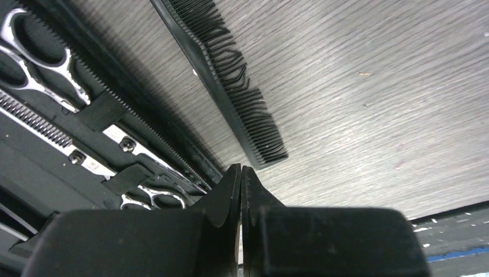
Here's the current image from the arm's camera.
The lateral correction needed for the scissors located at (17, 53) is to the left.
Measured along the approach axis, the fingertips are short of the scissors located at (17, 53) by 2.3 cm.
